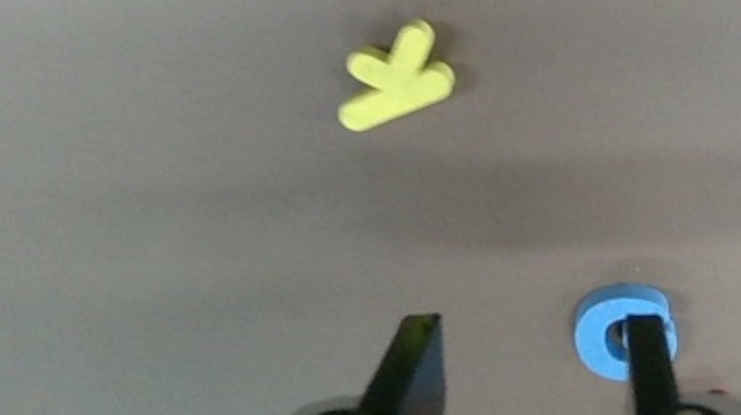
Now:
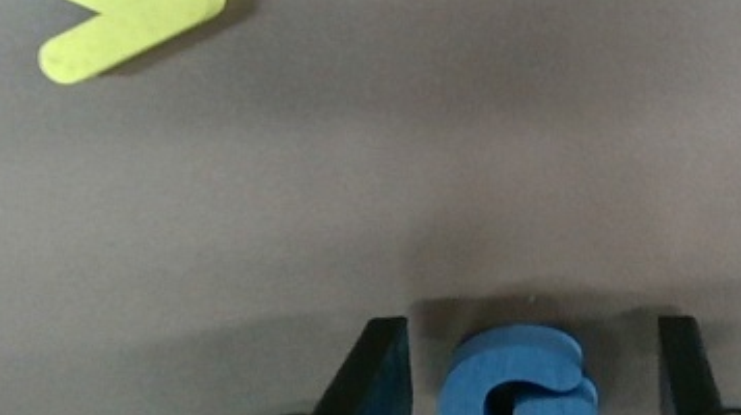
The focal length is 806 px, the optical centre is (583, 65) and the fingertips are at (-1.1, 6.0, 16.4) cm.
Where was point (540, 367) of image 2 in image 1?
[642, 310]
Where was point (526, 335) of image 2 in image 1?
[634, 291]
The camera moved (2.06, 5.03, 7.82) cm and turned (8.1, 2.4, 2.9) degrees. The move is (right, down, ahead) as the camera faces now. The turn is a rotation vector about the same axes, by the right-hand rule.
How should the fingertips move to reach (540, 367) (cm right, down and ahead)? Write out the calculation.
In image 1: (642, 310)
Lens distortion: small
Corrected for the turn = (642, 310) rotated by (-8.1, -2.4, -2.9) degrees = (626, 437)
Shift in x = 626 - 540 = 86 px
Pixels from centre = 626 - 583 = 43 px
Depth = (focal length · move right - pixels from centre · move ahead) / shift = (806 · 2.06 - 43 · 7.82) / 86 = (1660.36 - 336.26) / 86 = 1324.1 / 86 = 15.4 cm
Right of the camera = (x - centre x) · depth / focal length = (540 - 583) · 15.4 / 806 = -0.8 cm
Down from the camera = (y - centre y) · depth / focal length = (367 - 65) · 15.4 / 806 = 5.8 cm
From the fingertips = (right, down, depth) - fingertips = (-0.8, 5.8, 15.4) - (-1.1, 6.0, 16.4) = (0.3, -0.2, -1.0) cm
Would the fingertips close on that exact spot? yes
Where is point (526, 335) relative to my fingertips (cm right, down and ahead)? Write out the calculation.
In image 1: (634, 291)
Lens distortion: small
Corrected for the turn = (634, 291) rotated by (-8.1, -2.4, -2.9) degrees = (617, 417)
Shift in x = 617 - 526 = 91 px
Pixels from centre = 617 - 583 = 34 px
Depth = (focal length · move right - pixels from centre · move ahead) / shift = (806 · 2.06 - 34 · 7.82) / 91 = (1660.36 - 265.88) / 91 = 1394.48 / 91 = 15.3 cm
Right of the camera = (x - centre x) · depth / focal length = (526 - 583) · 15.3 / 806 = -1.1 cm
Down from the camera = (y - centre y) · depth / focal length = (335 - 65) · 15.3 / 806 = 5.1 cm
From the fingertips = (right, down, depth) - fingertips = (-1.1, 5.1, 15.3) - (-1.1, 6.0, 16.4) = (0.0, -0.9, -1.1) cm
Would the fingertips close on that exact spot? yes
